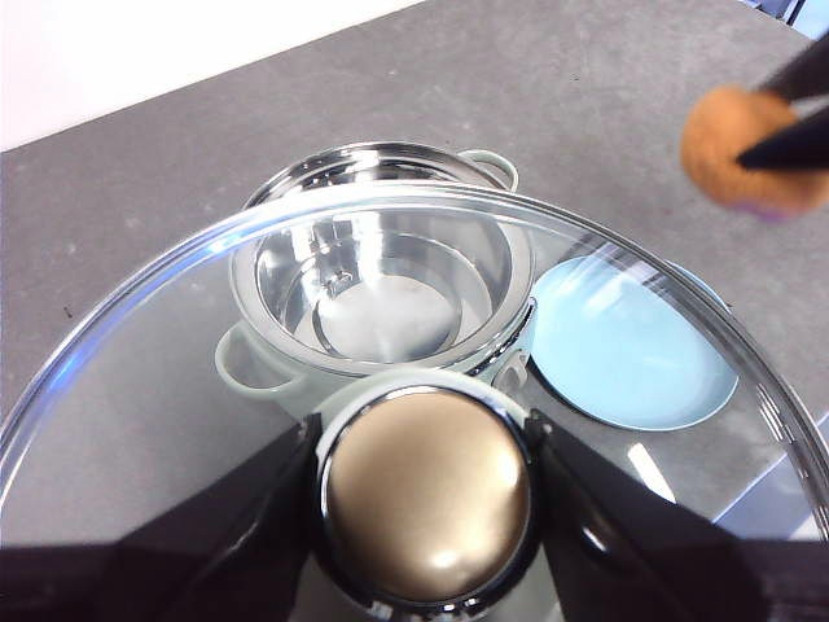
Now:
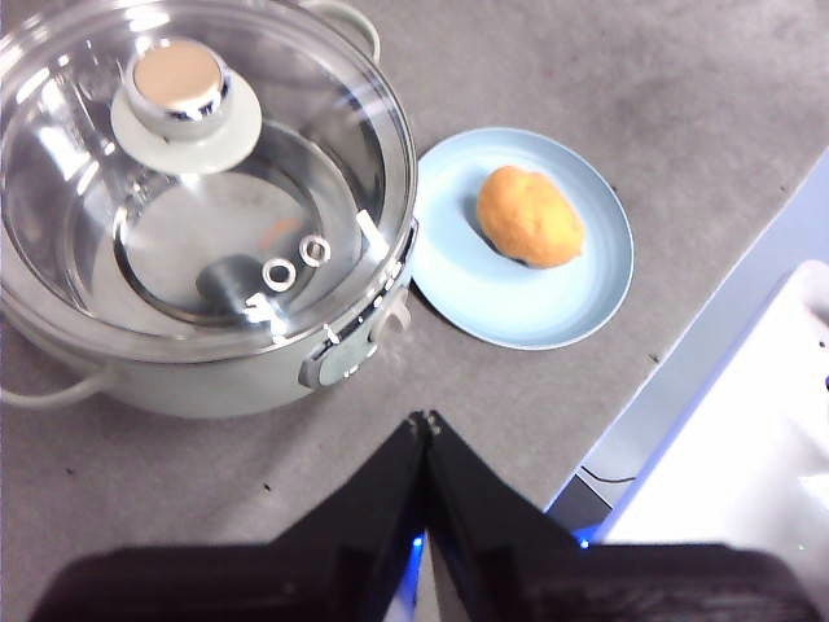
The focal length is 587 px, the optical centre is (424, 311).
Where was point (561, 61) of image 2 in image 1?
[679, 202]
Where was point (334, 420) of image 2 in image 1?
hidden
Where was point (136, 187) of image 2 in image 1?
[335, 277]
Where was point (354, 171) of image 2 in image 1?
[487, 269]
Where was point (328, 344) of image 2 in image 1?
hidden
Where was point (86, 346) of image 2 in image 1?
[293, 361]
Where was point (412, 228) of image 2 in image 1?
[531, 306]
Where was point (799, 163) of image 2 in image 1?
out of view
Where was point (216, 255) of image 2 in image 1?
[382, 326]
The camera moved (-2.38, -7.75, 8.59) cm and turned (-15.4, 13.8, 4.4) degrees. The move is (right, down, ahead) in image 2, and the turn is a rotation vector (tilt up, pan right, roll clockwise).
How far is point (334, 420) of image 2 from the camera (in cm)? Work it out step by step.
In image 1: hidden, so can't triangulate
Depth ≈ 42.3 cm
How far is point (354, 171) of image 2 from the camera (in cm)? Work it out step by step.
In image 1: (487, 269)
Lens distortion: small
Without the rotation = (487, 269) rotated by (15.4, -13.8, -4.4) degrees = (334, 103)
Disparity in y = 103 − 171 = -68 px
Pixels from centre = 103 − 311 = -208 px
Depth = (focal length × move down − pixels from centre × move ahead) / disparity = (587 × (-7.75) − (-208) × 8.59) / (-68) = (-4549.25 − (-1786.72)) / (-68) = -2762.53 / (-68) = 40.6 cm
